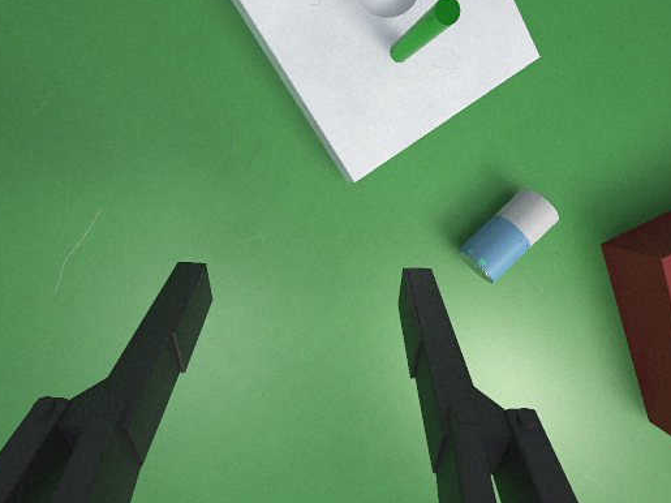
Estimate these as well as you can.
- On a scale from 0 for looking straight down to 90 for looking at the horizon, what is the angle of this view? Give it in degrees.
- 15°.
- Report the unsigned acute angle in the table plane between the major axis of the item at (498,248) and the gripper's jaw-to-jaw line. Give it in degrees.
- 45°.
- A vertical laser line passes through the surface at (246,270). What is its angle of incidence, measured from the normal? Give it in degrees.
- 0°.
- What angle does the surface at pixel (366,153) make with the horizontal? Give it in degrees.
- 0°.
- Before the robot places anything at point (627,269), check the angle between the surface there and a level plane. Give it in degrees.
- 90°.
